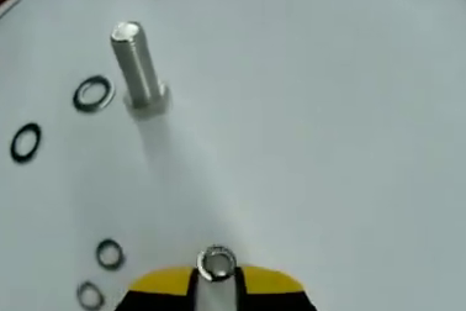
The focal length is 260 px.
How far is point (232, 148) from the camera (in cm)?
16.8
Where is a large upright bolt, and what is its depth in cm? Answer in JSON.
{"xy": [137, 68], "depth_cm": 14.3}
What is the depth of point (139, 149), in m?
0.169
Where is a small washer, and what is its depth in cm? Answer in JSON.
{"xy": [216, 263], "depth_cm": 13.2}
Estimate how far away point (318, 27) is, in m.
0.220
